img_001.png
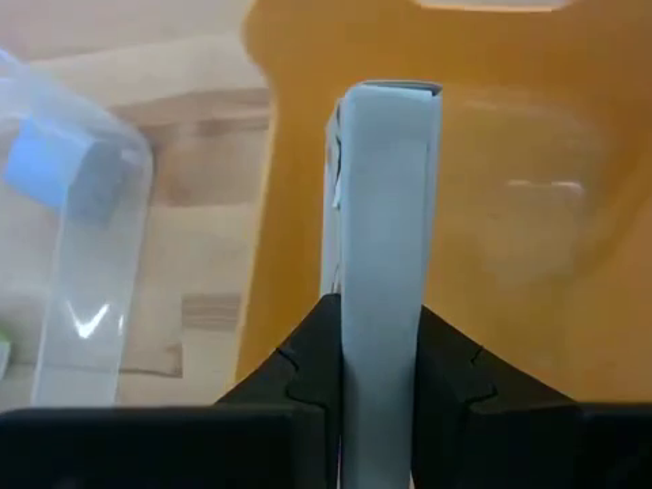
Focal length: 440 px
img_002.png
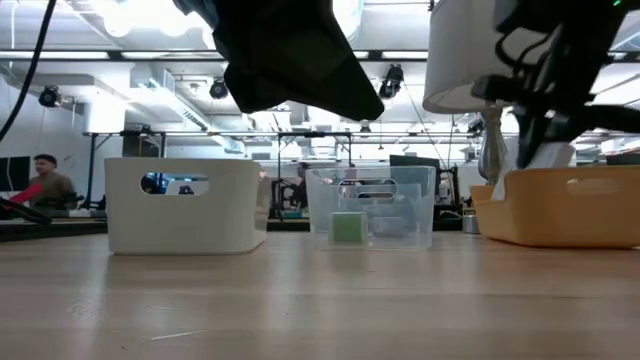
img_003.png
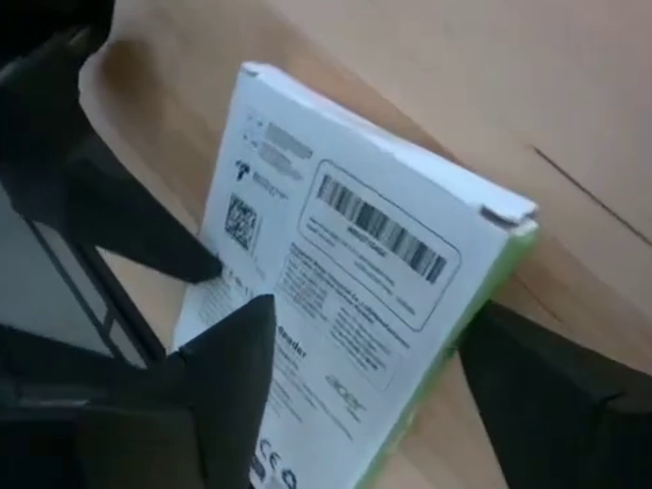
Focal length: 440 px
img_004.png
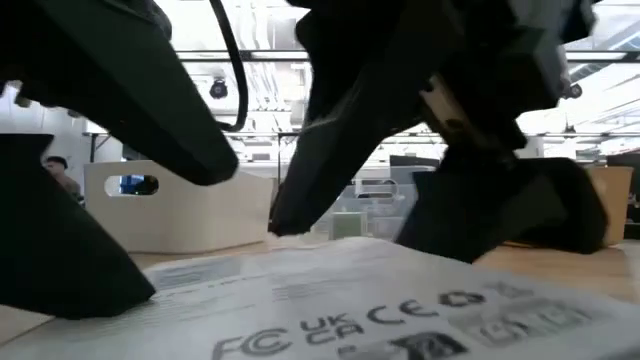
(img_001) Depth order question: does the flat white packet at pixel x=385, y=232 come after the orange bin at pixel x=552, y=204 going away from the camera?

No.

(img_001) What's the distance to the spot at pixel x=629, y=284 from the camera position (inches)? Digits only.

6.9

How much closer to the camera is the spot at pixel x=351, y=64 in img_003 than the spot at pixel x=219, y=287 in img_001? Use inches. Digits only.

4.3

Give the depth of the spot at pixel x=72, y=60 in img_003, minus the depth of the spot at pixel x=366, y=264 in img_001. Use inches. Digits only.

2.6

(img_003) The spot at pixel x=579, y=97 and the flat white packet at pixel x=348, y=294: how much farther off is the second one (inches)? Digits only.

1.1

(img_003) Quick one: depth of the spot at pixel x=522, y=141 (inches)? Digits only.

3.7

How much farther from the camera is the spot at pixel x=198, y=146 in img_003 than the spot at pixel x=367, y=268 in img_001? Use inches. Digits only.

3.4

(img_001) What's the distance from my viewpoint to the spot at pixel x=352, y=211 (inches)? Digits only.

2.8

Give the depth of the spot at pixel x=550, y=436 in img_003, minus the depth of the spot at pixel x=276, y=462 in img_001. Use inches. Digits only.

1.4

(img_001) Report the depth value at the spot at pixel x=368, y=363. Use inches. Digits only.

3.0

